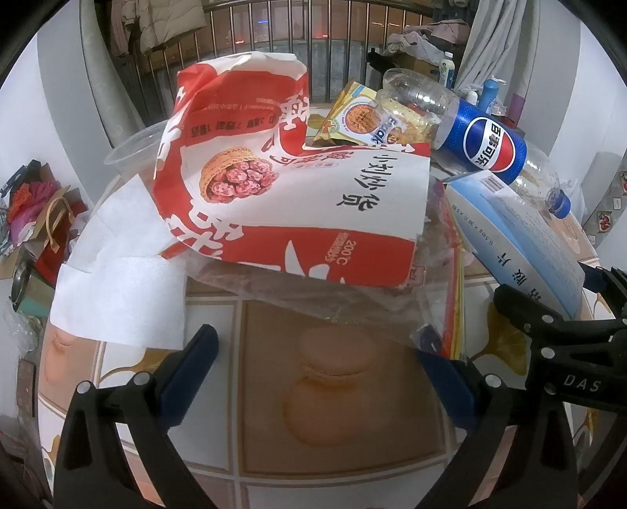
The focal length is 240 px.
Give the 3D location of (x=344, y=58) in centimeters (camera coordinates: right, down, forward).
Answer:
(24.7, -166.3, 140.7)

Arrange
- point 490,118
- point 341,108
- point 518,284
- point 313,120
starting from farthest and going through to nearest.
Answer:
point 313,120 → point 341,108 → point 490,118 → point 518,284

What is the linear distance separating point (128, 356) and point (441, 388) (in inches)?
6.76

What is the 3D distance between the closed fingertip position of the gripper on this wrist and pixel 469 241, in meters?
0.12

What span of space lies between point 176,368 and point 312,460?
0.07 meters

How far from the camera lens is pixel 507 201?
0.14 metres

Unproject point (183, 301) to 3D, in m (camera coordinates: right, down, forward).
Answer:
(-0.083, 0.024, 0.136)

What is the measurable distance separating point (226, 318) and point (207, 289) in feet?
0.08

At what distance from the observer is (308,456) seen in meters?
0.09

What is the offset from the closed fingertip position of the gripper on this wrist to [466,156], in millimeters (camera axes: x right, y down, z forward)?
(132, -128, 32)

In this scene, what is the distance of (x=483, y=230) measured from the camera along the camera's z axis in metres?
0.13

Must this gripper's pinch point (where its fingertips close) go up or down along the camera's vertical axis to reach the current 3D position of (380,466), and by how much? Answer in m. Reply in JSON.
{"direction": "down", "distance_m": 0.060}

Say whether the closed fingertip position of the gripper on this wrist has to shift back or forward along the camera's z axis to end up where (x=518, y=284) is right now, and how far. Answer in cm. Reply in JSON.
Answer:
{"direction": "back", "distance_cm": 2.0}

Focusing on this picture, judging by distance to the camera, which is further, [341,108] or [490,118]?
[341,108]

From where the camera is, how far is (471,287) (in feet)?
0.45

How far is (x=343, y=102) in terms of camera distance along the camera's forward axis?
20.7 cm

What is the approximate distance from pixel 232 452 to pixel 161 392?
62 mm

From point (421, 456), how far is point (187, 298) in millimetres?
161

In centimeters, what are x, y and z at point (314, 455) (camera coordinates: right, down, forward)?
(0.0, 9.0, 8.7)

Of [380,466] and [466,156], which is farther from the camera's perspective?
[466,156]

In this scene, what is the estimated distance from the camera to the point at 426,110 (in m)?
0.15

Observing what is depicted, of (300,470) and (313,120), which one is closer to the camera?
(300,470)

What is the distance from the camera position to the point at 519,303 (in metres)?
0.10

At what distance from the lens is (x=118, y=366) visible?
106mm

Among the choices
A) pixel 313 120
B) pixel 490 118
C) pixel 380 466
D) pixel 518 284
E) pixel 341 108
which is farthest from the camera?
pixel 313 120

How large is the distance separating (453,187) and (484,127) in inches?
2.99

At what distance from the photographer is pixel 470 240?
0.14 meters
